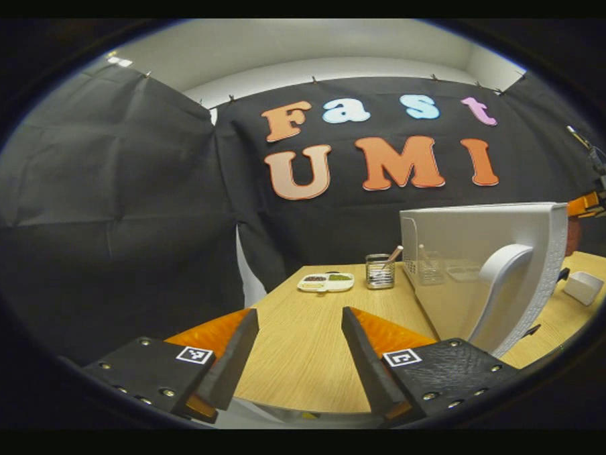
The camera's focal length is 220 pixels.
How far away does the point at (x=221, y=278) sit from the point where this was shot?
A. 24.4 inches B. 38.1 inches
B
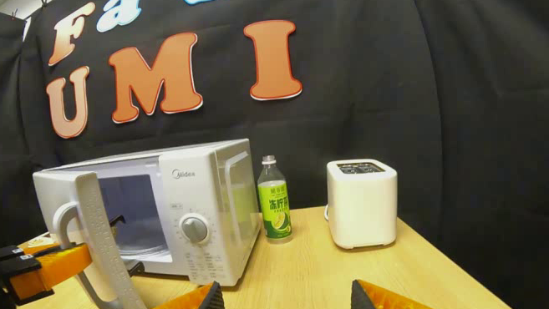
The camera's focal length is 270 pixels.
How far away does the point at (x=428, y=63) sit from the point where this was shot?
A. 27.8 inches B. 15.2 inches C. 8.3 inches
A
